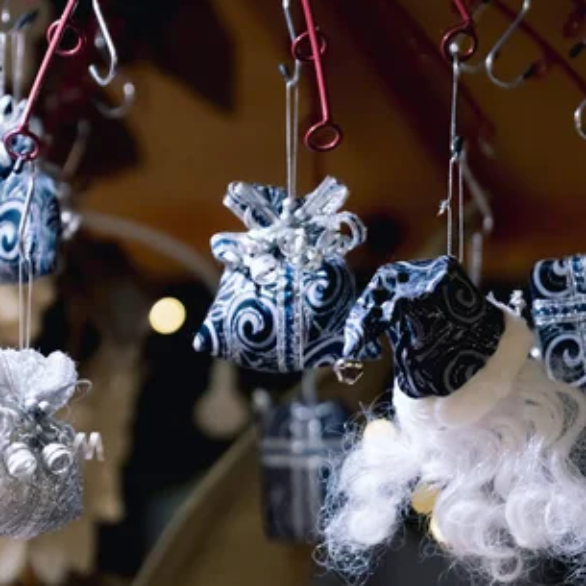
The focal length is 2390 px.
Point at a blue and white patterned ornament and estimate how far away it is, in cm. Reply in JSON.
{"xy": [283, 279], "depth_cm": 67.6}
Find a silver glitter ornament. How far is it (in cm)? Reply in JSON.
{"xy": [16, 437], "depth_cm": 67.5}
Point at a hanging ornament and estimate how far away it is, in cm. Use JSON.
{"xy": [465, 435], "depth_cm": 68.1}
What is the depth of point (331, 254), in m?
0.682
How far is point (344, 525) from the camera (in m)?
0.696
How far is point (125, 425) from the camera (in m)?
0.969
